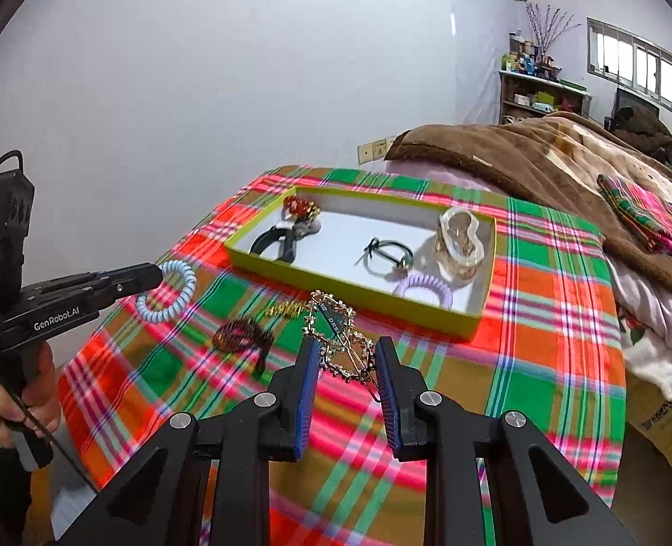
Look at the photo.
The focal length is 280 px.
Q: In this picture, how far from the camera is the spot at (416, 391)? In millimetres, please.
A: That's 80 mm.
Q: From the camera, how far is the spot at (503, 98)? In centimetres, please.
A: It's about 161.9 cm away.
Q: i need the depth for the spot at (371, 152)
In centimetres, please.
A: About 123.8 cm.
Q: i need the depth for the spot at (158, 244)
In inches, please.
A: Somewhere near 33.9 in.
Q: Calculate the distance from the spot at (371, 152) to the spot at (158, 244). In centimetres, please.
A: Looks like 100.3 cm.
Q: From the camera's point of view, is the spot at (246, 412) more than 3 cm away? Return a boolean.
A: true
